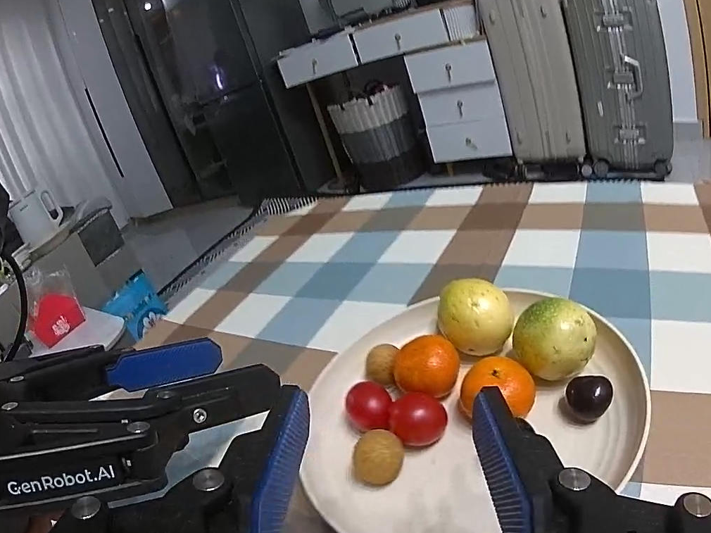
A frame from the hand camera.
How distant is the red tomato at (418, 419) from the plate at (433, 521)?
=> Close to 5.5 cm.
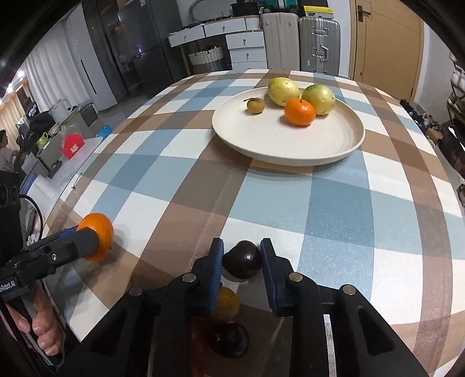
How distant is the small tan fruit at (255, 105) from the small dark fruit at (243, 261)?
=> Close to 21.6 cm.
